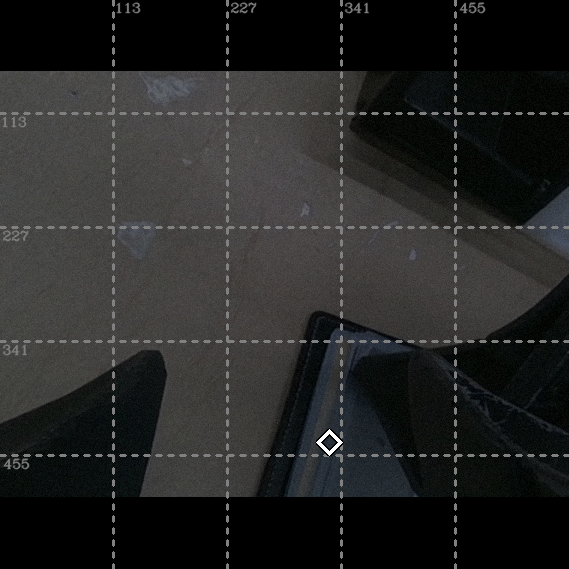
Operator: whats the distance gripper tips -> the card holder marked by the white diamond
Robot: 13.7 cm
